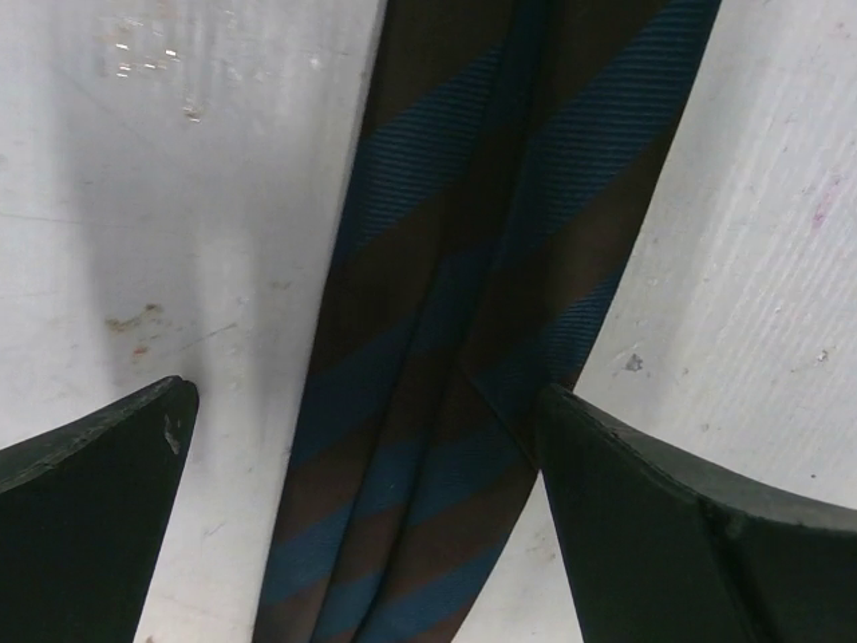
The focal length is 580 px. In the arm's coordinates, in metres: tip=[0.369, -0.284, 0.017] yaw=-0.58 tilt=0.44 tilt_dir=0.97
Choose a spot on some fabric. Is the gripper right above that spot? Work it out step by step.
Fabric: pixel (528, 90)
Going straight down, the gripper lands at: (361, 389)
Gap right in the picture ≈ 0.036 m
Gap up in the picture ≈ 0.073 m
Picture right, in the arm's axes = (cos(yaw), sin(yaw)) = (cos(-0.58), sin(-0.58)) = (0.836, -0.548)
Picture up, in the arm's axes = (-sin(yaw), cos(yaw)) = (0.548, 0.836)
Move = gap right · picture right + gap up · picture up = 0.036 · (0.836, -0.548) + 0.073 · (0.548, 0.836) = (0.070, 0.041) m
Goal = tip + move = (0.369, -0.284) + (0.070, 0.041) = (0.439, -0.243) m
Distance to move = √(0.070² + 0.041²) = 0.081 m
Lined up (within 0.02 m)? 0.081 ≥ 0.02, so no
